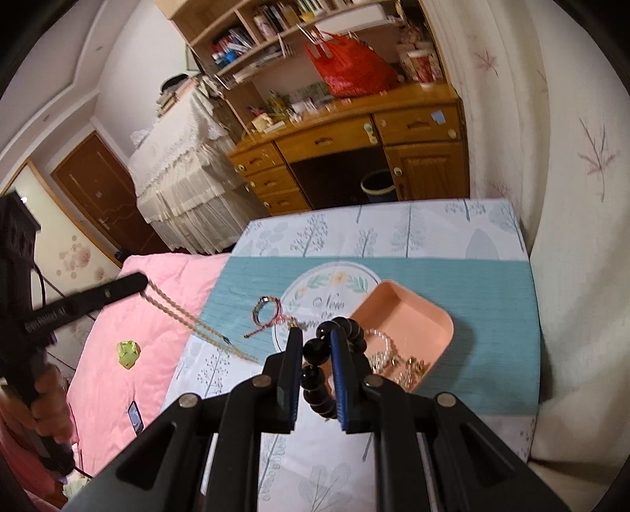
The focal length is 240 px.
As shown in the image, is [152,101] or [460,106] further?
[152,101]

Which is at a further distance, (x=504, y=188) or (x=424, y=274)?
(x=504, y=188)

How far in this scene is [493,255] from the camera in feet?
1.011

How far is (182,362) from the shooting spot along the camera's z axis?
466 mm

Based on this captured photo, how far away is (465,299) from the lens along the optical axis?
0.295m

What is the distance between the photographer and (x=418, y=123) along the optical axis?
71.6 centimetres

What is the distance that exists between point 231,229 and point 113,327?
1076 mm

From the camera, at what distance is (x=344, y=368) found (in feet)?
0.286

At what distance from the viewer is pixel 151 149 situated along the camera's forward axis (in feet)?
4.777

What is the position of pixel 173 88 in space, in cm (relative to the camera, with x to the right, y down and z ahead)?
(-94.5, -121.1, 103.3)

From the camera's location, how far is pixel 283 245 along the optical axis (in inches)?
21.47

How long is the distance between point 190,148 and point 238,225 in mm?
611

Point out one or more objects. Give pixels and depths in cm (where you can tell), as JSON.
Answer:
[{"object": "peach tray", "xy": [406, 315], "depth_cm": 32.4}, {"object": "pink quilt", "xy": [130, 315], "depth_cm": 103.8}, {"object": "curtain", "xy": [571, 158]}, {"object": "black bead bracelet", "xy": [315, 370]}, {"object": "red cord bracelet", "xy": [268, 311]}, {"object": "necklace", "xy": [197, 325]}]

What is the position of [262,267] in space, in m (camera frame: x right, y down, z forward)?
(-0.119, -0.009, 0.529)

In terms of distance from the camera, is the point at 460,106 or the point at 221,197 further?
the point at 221,197

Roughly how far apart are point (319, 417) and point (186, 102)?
5.435 feet

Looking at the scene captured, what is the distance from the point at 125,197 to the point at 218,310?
334.5 centimetres

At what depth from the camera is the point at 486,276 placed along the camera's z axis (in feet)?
0.973
